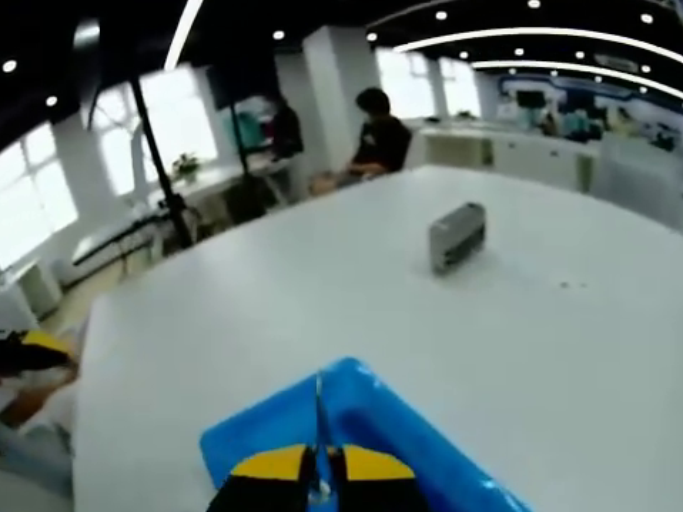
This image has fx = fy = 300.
Could you work out the distance between the surface at (210, 441) and the surface at (174, 352)?
=> approx. 20.8 centimeters
Could you work out the distance between the surface at (160, 247) and the surface at (328, 337)?
=> approx. 207.1 centimeters
Could you work out the distance between the surface at (220, 499) and the surface at (437, 317)?
=> approx. 28.9 centimeters
Find the depth of the surface at (174, 352).
=> approx. 31.8 centimeters
